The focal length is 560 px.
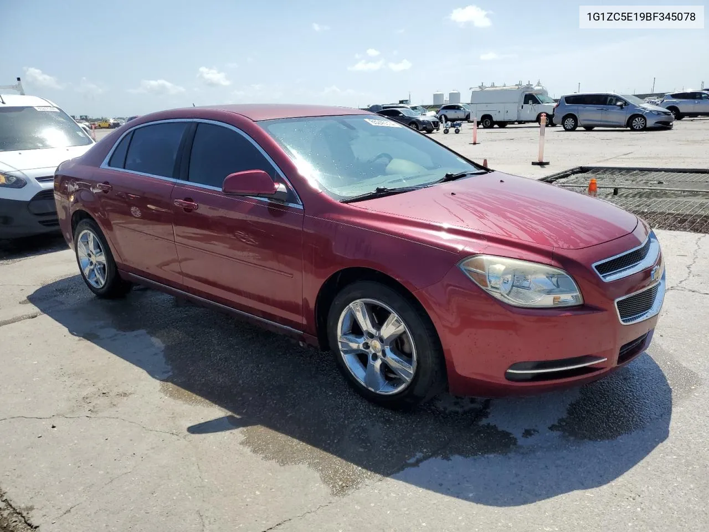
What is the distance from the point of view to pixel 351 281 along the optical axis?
123 inches

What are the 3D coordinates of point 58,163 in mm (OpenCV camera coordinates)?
(-3898, -1355, 7430)

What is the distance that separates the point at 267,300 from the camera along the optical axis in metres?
3.54

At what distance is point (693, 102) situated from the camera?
1244 inches

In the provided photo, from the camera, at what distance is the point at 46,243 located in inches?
305

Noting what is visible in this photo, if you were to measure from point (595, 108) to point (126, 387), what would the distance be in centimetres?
2593

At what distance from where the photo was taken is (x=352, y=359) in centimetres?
323

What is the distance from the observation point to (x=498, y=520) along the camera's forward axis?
2.29 meters

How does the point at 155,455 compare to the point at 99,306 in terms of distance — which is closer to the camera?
the point at 155,455

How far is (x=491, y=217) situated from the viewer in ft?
9.64

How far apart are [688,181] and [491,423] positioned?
28.0 feet

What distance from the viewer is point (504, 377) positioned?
2691 mm

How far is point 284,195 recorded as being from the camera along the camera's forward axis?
3293 millimetres

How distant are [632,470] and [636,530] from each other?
0.41 metres

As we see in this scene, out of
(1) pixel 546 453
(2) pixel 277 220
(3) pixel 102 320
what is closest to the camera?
(1) pixel 546 453

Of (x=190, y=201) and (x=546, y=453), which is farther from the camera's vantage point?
(x=190, y=201)

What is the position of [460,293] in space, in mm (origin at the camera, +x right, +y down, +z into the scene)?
(497, 131, 2639)

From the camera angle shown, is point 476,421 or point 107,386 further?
point 107,386

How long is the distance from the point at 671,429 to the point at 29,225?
280 inches

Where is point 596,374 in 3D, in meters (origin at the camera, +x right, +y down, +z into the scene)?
(1.18, 0.53, 2.73)

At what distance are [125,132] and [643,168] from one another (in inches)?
392

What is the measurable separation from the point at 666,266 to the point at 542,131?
8.18 m

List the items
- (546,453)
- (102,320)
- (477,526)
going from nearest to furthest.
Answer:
(477,526) → (546,453) → (102,320)
